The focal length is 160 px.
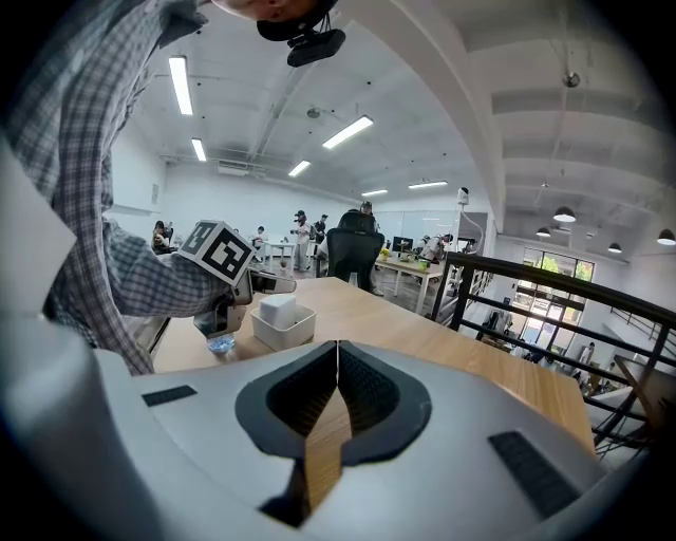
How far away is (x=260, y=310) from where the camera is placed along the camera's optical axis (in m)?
0.340

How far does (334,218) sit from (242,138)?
4.197 meters

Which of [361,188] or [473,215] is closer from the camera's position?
[473,215]

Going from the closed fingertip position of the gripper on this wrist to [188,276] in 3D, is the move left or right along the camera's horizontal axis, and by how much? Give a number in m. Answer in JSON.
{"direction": "left", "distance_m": 0.193}

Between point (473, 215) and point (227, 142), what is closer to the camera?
point (227, 142)

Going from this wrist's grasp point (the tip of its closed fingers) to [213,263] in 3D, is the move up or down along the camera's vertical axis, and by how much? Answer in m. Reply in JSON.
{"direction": "up", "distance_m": 0.054}

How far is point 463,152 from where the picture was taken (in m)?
2.987

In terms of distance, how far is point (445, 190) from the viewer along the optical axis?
174.09 inches

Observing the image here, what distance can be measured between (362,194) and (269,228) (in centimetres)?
379.0

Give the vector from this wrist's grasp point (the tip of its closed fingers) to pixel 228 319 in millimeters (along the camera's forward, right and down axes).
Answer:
(104, -161, 32)

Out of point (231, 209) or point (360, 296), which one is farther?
point (231, 209)

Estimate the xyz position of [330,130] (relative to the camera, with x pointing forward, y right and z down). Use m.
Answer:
(3.216, -0.194, -3.240)

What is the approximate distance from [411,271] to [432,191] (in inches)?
177.92

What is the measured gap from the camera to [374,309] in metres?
0.608

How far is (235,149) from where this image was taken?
11.742 feet

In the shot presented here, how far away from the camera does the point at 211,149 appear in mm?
3339

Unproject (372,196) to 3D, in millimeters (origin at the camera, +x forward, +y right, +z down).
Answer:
(6053, 1369, -2732)

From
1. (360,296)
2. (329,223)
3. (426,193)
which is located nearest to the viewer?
(360,296)

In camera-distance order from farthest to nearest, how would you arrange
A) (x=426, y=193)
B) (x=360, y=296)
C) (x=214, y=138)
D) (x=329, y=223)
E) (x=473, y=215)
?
(x=329, y=223)
(x=426, y=193)
(x=473, y=215)
(x=214, y=138)
(x=360, y=296)

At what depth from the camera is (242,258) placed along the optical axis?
204mm

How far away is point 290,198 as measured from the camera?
5473 mm

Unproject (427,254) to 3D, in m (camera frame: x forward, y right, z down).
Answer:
(3.495, 2.104, -0.239)

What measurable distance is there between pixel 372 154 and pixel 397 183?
1686mm

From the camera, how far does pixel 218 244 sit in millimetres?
175

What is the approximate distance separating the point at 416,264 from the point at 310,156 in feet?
15.887

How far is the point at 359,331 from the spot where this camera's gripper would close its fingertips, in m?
0.383

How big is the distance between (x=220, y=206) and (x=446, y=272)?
5.928m
